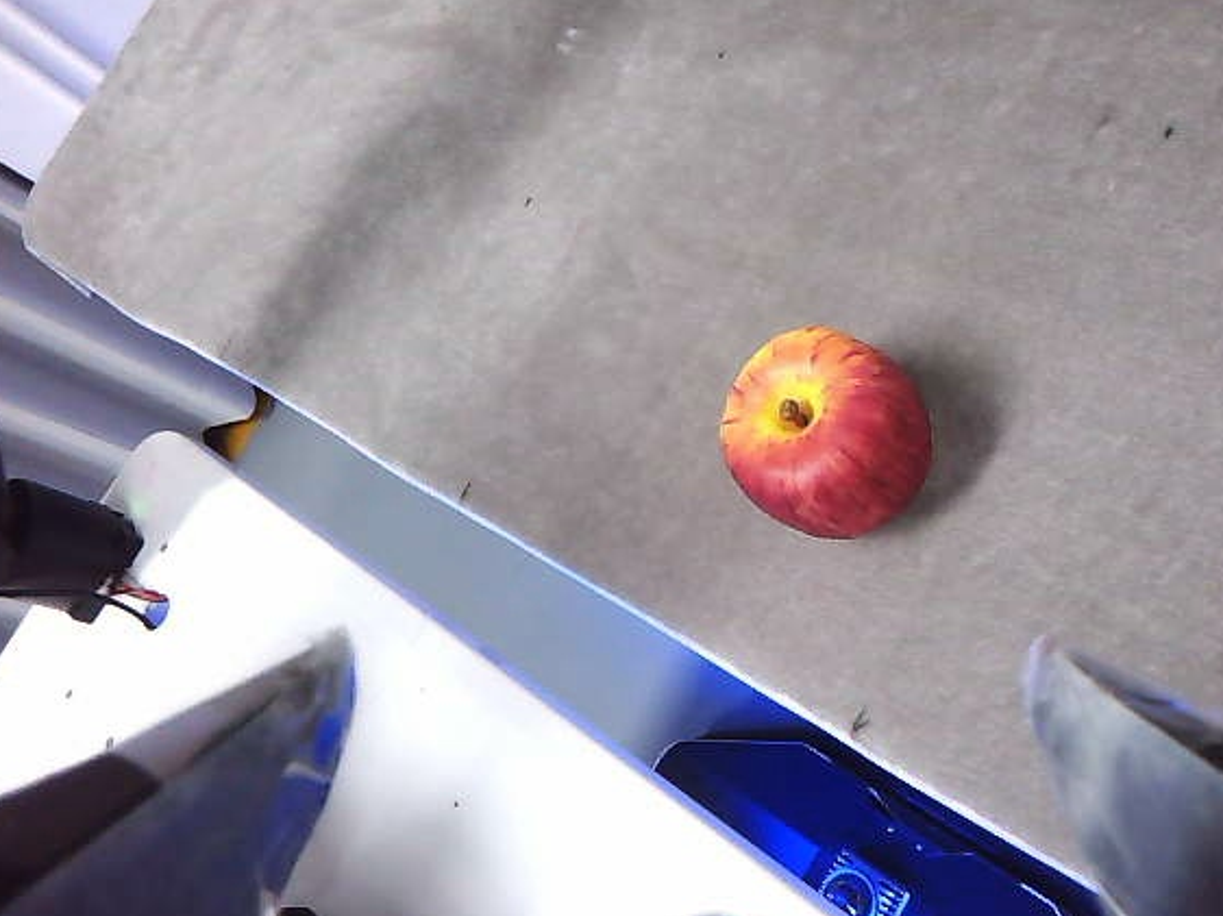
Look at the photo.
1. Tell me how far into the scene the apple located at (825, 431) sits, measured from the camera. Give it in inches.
12.6 inches or so.
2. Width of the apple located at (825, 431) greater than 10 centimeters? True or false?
False
